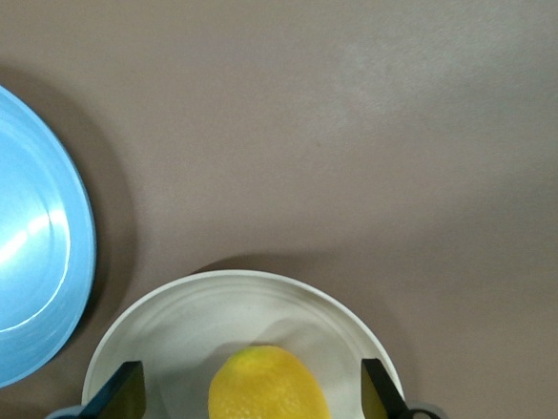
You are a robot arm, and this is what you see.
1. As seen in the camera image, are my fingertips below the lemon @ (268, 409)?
no
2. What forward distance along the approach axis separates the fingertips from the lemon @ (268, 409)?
6 millimetres
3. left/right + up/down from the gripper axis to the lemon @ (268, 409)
right 6 millimetres / down 25 millimetres
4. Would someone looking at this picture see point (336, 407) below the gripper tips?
yes
